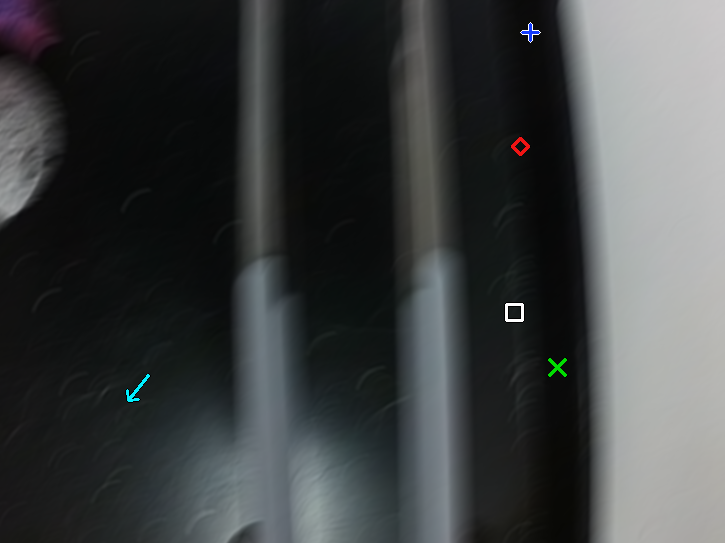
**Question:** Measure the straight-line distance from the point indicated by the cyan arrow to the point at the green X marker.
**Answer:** approximately 5.8 inches

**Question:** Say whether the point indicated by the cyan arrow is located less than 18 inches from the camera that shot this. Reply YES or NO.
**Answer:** YES

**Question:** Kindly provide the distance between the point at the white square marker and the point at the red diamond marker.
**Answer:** approximately 2.3 inches

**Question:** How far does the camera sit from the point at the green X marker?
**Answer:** approximately 9.1 inches

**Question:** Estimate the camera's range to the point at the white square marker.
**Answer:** approximately 9.2 inches

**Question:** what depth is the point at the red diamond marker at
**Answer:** approximately 8.9 inches

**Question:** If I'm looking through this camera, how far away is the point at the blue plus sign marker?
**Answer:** approximately 8.4 inches

